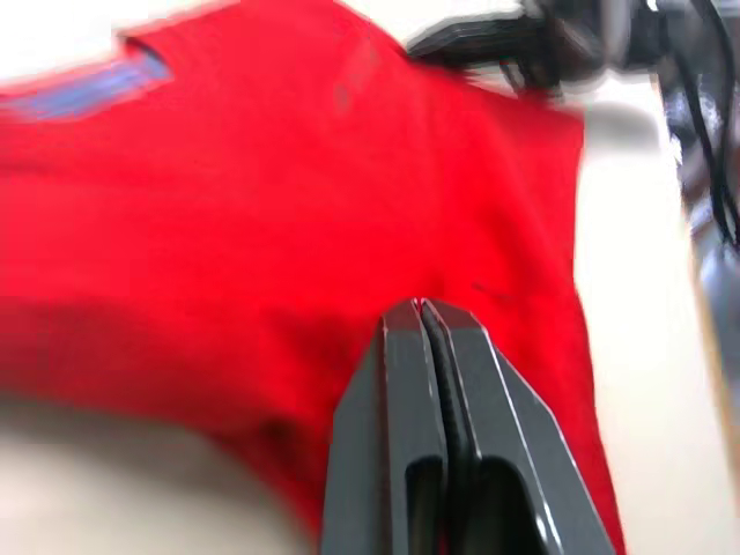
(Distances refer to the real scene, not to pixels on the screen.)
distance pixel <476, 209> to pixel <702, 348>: 0.085 m
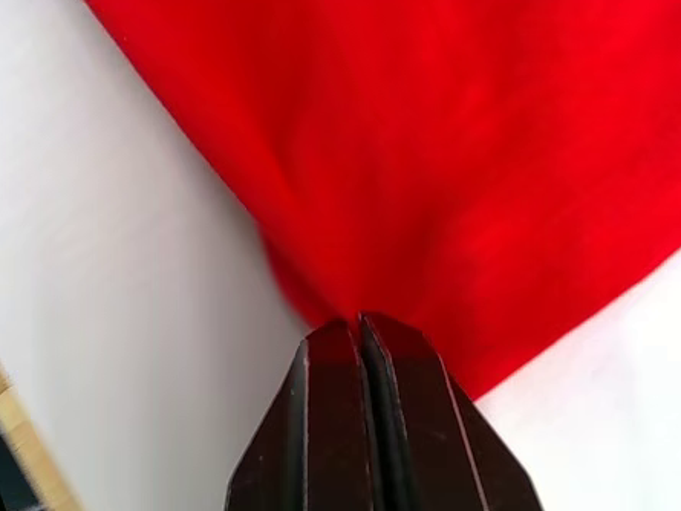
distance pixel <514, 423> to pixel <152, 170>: 0.102 m
